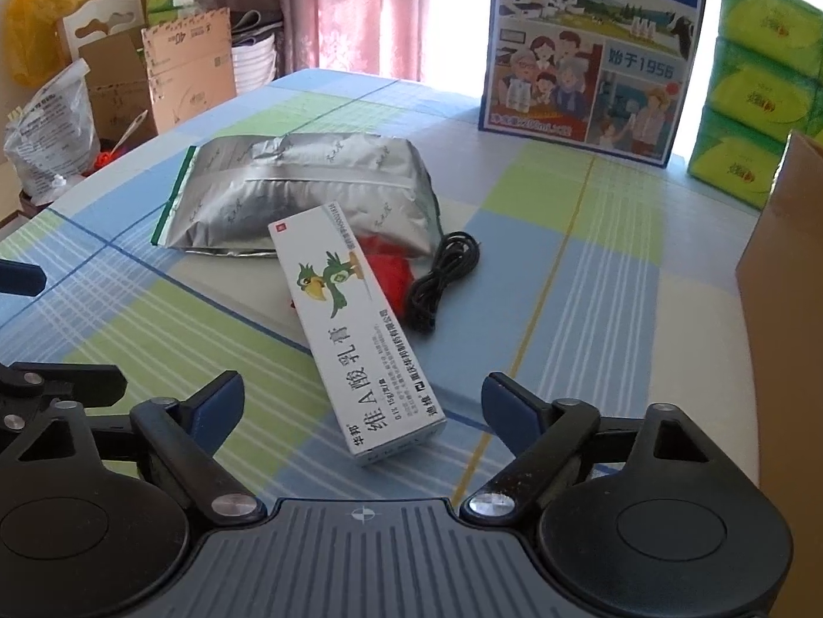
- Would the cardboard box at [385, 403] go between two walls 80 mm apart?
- yes
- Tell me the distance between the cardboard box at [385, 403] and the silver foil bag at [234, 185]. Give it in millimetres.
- approximately 172 mm
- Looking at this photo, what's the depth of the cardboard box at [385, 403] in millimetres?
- approximately 165 mm
